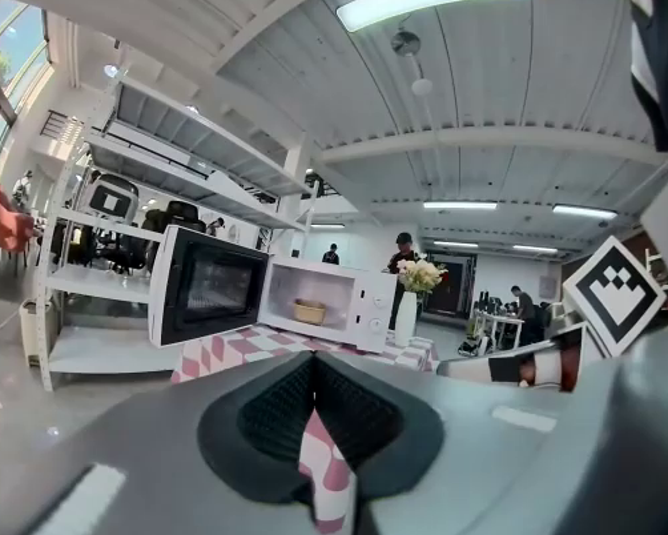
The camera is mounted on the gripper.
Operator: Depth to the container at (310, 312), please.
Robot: 64.3 cm
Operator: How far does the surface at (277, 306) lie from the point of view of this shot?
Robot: 79.2 cm
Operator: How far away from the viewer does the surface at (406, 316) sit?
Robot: 74.7 cm
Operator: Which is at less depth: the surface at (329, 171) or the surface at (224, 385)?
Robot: the surface at (224, 385)
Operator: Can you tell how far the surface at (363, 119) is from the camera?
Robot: 210.9 cm
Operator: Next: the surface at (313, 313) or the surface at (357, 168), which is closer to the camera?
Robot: the surface at (313, 313)
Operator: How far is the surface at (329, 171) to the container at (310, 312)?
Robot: 307.5 cm
